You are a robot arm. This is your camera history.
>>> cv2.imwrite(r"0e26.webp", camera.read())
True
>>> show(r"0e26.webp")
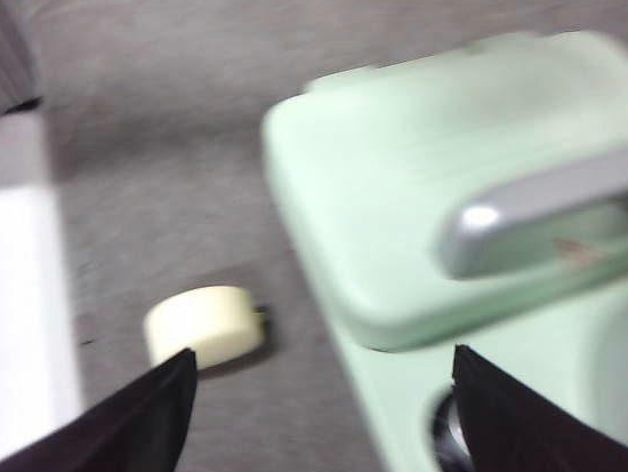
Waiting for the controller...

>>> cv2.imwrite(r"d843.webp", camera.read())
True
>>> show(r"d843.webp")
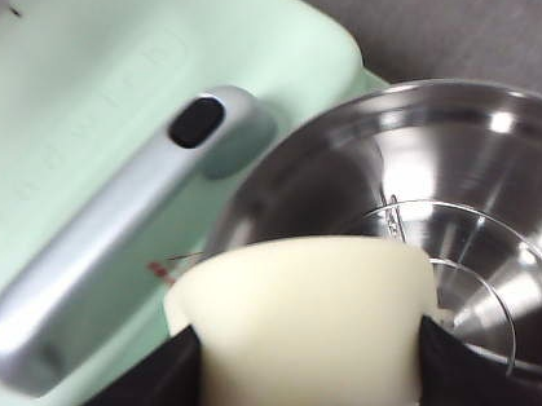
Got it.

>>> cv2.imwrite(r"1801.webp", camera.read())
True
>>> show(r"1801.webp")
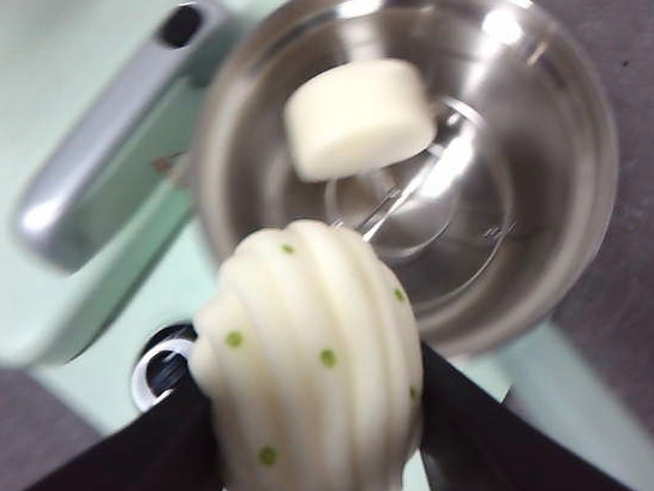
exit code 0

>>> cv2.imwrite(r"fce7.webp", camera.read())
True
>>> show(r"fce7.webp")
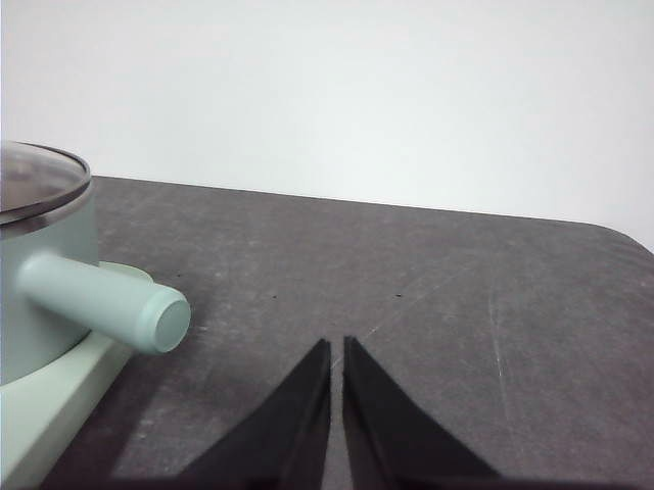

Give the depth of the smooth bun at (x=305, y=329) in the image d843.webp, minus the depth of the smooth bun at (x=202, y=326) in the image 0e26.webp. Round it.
-18 cm.

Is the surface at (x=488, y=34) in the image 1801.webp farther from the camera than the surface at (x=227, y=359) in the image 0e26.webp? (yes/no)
No.

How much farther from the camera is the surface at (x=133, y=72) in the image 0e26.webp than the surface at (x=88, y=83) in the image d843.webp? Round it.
18 cm.

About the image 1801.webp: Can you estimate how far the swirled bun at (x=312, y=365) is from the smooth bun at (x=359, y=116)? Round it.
15 cm.

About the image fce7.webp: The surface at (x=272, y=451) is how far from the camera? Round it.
7 cm.

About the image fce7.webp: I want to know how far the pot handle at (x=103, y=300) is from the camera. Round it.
21 cm.

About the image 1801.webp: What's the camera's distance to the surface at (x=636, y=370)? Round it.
31 cm.

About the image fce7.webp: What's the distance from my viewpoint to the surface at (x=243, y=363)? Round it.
35 cm.

